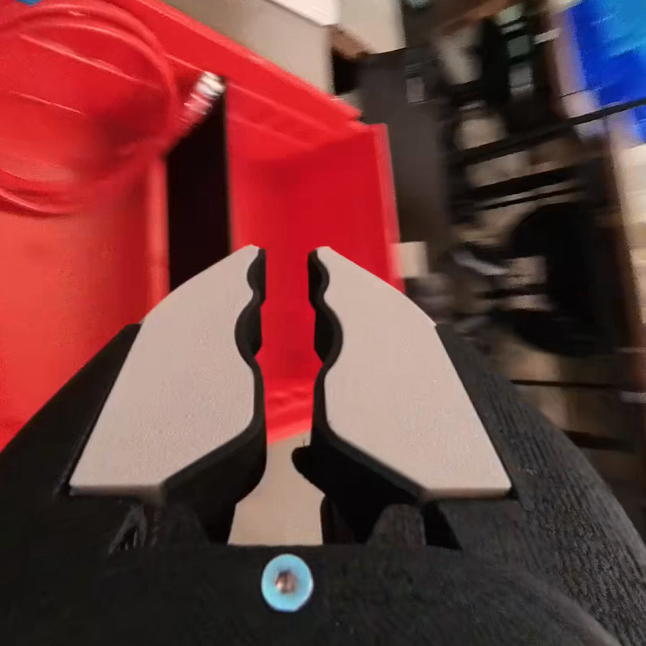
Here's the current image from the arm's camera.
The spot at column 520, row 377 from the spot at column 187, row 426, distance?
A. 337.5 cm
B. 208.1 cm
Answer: A. 337.5 cm
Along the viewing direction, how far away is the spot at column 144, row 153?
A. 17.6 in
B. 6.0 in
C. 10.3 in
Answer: C. 10.3 in
